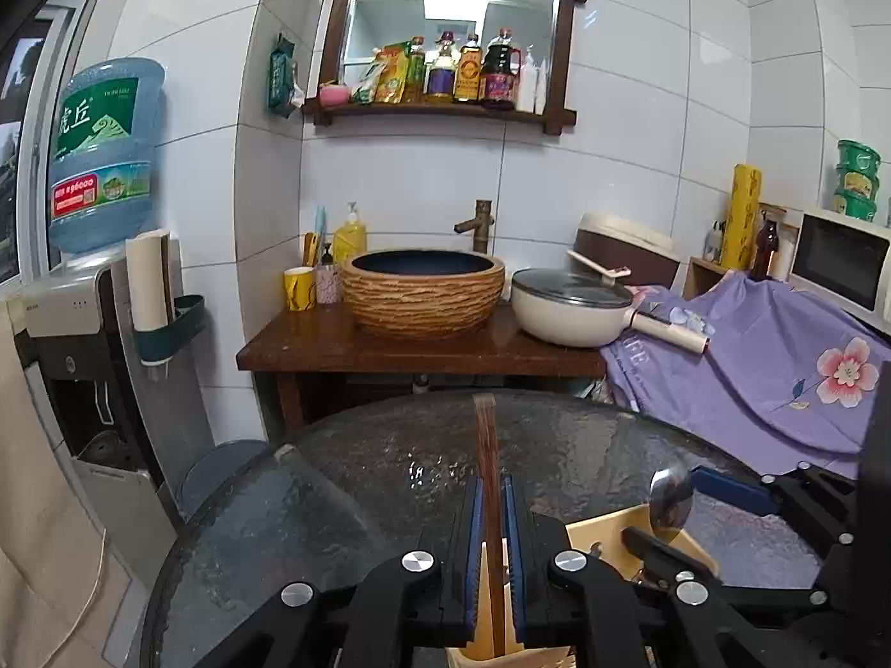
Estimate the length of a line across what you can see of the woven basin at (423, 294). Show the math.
Physical size ~ 34.0 cm
Opposite edges: (342, 292), (499, 295)
Size in the image = sqrt((499 - 342)**2 + (295 - 292)**2) = 157 px
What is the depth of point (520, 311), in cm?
84.5
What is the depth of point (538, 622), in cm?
6.4
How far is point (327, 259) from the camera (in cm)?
94.8
